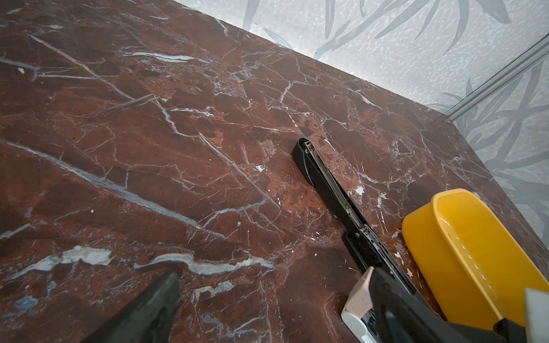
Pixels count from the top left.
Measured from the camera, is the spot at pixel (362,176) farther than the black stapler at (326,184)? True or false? true
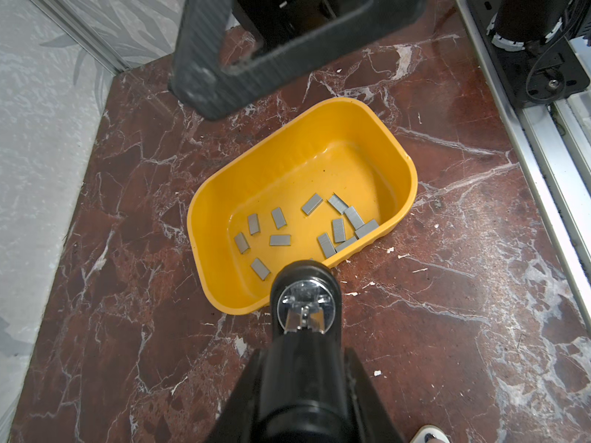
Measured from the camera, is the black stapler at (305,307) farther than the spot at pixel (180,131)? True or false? false
